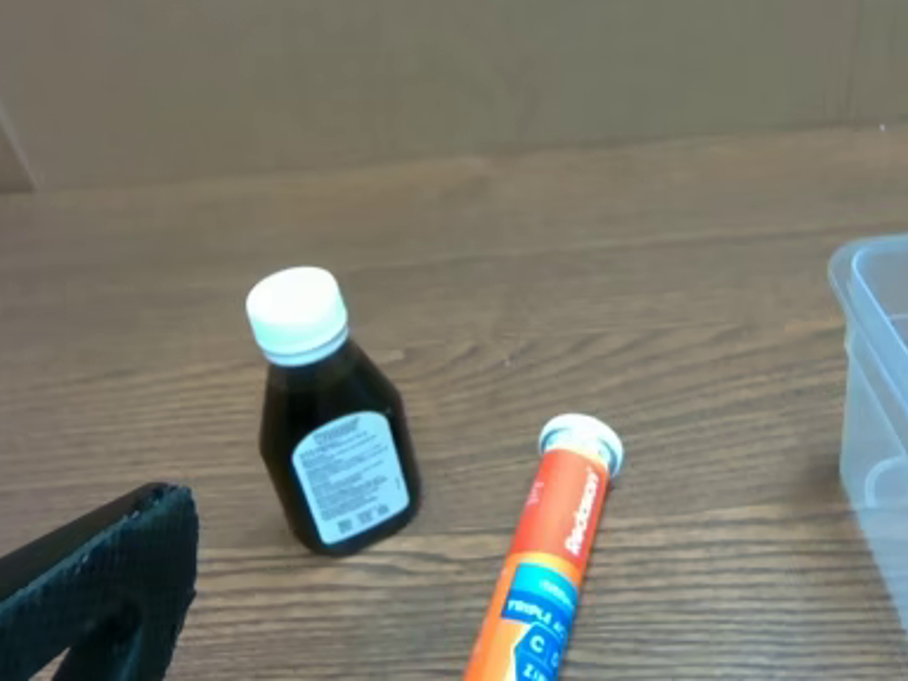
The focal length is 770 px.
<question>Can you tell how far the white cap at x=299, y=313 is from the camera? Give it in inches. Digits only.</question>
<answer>9.9</answer>
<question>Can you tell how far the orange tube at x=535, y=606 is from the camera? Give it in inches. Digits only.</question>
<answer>9.4</answer>
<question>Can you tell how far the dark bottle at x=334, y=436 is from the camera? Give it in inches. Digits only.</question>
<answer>10.5</answer>
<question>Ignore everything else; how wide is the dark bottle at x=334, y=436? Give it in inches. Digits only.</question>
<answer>1.8</answer>
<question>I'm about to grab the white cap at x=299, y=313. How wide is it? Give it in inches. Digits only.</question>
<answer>1.2</answer>
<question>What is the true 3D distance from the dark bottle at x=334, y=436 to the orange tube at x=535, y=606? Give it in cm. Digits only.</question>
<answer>8.9</answer>
